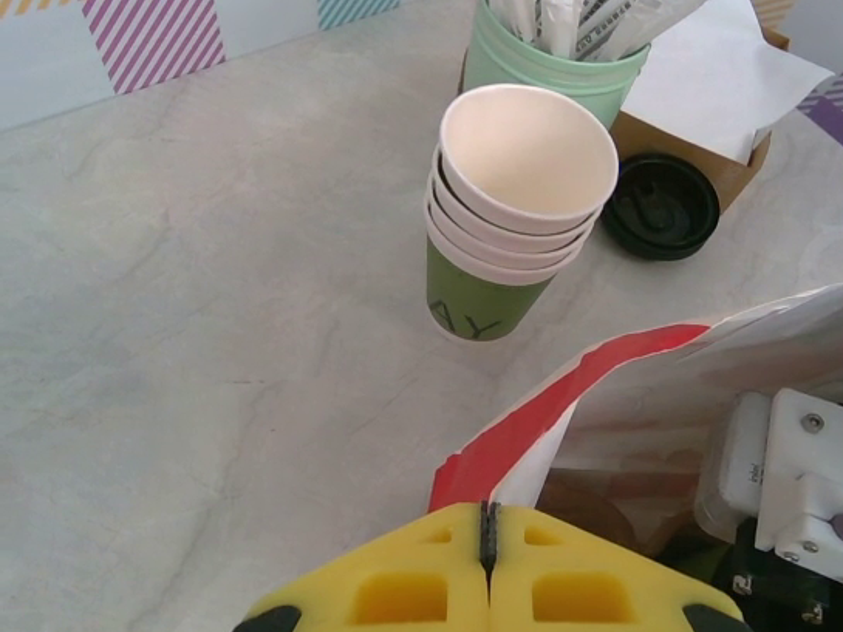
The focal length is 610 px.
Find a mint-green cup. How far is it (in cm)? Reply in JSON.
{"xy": [500, 57], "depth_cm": 34.6}
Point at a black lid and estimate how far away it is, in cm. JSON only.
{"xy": [661, 209], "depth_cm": 48.2}
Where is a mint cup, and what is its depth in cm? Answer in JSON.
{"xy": [480, 302], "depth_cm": 34.7}
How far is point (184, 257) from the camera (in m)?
0.40
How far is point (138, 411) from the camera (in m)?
0.34
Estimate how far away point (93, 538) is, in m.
0.31
